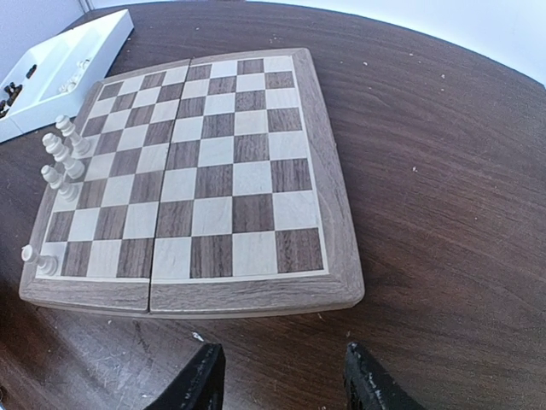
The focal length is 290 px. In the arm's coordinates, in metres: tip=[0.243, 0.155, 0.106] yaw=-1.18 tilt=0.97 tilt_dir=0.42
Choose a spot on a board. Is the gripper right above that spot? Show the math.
Board: pixel (209, 211)
Going straight down, the gripper lands at: (288, 360)
Offset right in the picture ≈ -0.055 m
Offset up in the picture ≈ 0.103 m
Picture right, in the arm's axes = (cos(yaw), sin(yaw)) = (cos(-1.18), sin(-1.18)) = (0.381, -0.925)
Picture up, in the arm's axes = (-sin(yaw), cos(yaw)) = (0.925, 0.381)
Move = offset right × picture right + offset up × picture up = -0.055 × (0.381, -0.925) + 0.103 × (0.925, 0.381) = (0.074, 0.090) m
Goal = tip + move = (0.243, 0.155) + (0.074, 0.090) = (0.317, 0.245) m
Length of the move = √(0.074² + 0.090²) = 0.117 m
Lined up (within 0.02 m)? 0.117 ≥ 0.02, so no
